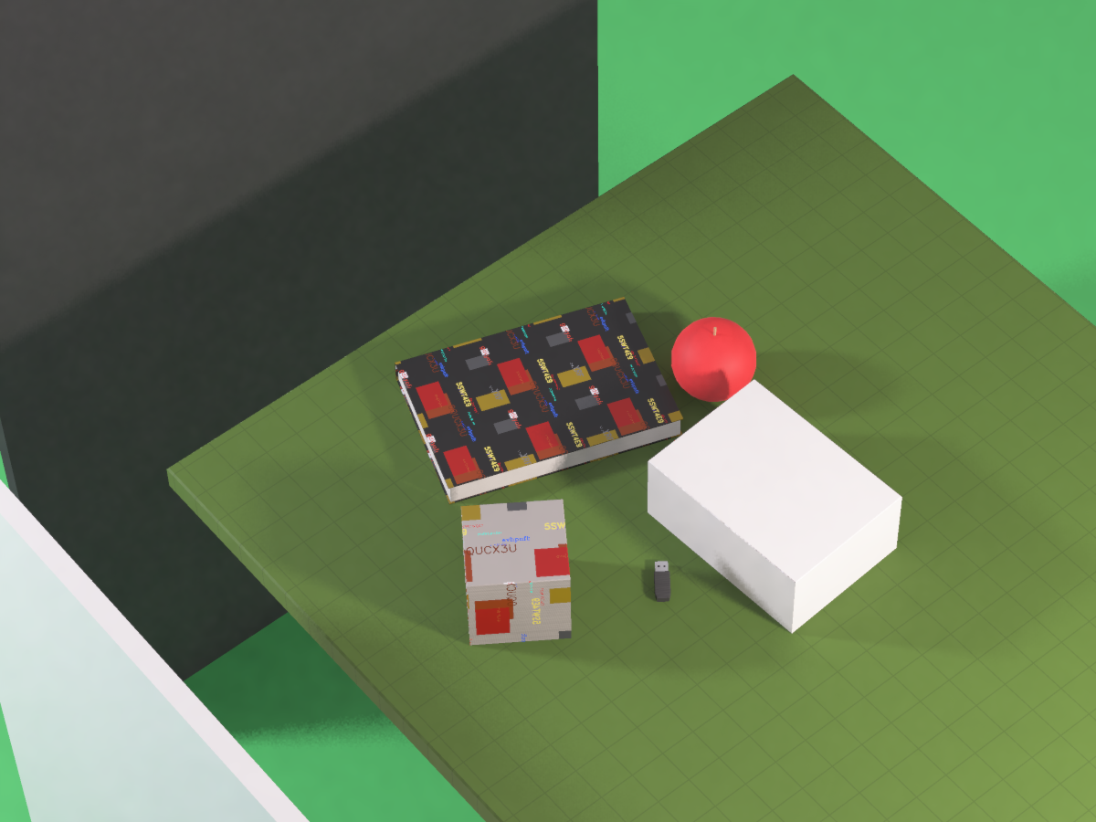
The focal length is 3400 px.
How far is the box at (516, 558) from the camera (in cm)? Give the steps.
Actual size ≈ 12.6 cm
Edge pixels: (512, 502), (522, 641)
Size in pixels = √((522 − 512)² + (641 − 502)²) = 139 px
Depth = focal length × actual size ÷ size in pixels = 3400 × 12.6 ÷ 139 = 308.2 cm
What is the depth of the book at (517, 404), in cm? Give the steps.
Actual size ≈ 23.6 cm
Edge pixels: (419, 434), (655, 364)
Size in pixels = √((655 − 419)² + (434 − 364)²) = 246 px
Depth = focal length × actual size ÷ size in pixels = 3400 × 23.6 ÷ 246 = 326.2 cm
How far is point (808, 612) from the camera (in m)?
3.066
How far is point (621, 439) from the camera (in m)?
3.182
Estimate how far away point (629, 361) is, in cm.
323.1
